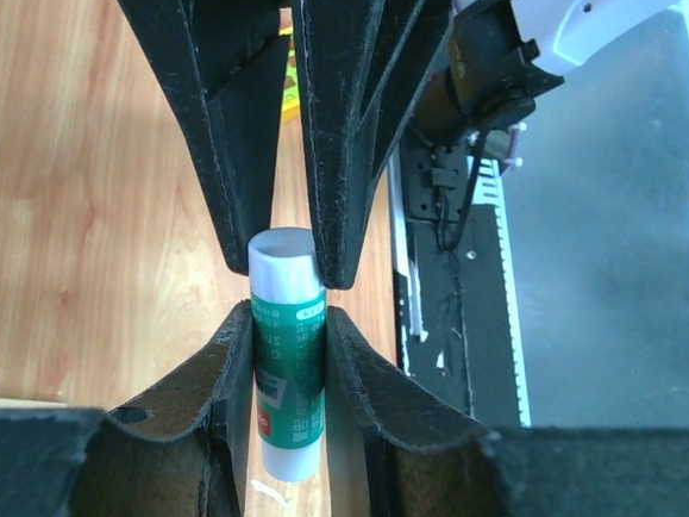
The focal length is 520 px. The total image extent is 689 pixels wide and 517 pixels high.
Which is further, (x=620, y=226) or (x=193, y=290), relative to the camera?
(x=620, y=226)

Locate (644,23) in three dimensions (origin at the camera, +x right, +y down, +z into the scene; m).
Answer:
(0.401, -0.317, 0.726)

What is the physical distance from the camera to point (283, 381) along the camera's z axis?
131 millimetres

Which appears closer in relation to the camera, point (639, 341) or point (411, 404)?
point (411, 404)

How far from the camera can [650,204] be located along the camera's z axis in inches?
25.10

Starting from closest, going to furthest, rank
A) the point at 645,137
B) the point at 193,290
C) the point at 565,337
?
the point at 193,290 < the point at 565,337 < the point at 645,137

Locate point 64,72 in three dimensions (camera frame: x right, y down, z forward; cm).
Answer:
(-21.2, -14.1, 36.9)

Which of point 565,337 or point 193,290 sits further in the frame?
point 565,337

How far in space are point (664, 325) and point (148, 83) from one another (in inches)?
23.04

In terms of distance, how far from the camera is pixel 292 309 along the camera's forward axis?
0.397ft

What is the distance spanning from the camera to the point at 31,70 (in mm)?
358

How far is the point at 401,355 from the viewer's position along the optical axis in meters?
0.444

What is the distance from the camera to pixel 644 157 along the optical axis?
0.654 m

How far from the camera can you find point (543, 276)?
1.750 feet

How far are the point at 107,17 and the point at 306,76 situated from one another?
38.4cm

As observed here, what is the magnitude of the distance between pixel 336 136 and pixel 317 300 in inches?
1.63

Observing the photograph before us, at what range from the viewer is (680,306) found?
61.7 cm

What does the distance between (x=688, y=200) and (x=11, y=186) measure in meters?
0.736

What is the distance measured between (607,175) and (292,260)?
0.596 metres

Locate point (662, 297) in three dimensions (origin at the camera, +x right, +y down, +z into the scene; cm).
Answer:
(35.3, 4.3, 60.7)

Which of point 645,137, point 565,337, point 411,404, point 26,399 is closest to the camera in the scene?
point 411,404

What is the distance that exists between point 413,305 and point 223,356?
0.371 metres

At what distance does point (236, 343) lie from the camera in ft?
0.354
